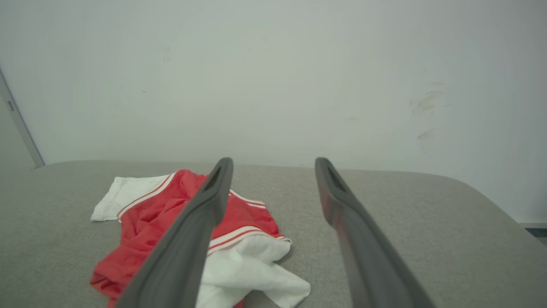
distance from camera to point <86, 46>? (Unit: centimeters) 63.1 centimeters
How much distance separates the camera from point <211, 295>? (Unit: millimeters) 165 millimeters
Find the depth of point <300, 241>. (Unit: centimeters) 27.1 centimeters
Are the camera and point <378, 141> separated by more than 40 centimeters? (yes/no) yes
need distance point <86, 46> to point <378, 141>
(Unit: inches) 37.4 inches
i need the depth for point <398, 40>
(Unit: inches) 20.0 inches
